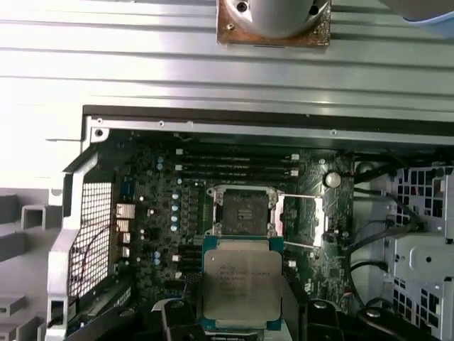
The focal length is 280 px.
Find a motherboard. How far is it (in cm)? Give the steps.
Position in the image: (185, 191)
Opposite edges: (116, 218), (351, 218)
Size in the image = 351 − 116 = 235 px
Actual size ≈ 30.2 cm
Depth = focal length × actual size ÷ size in the image = 280 × 30.2 ÷ 235 = 36.0 cm
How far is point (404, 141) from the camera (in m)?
0.224
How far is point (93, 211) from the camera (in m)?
0.288
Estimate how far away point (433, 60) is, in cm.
39.9
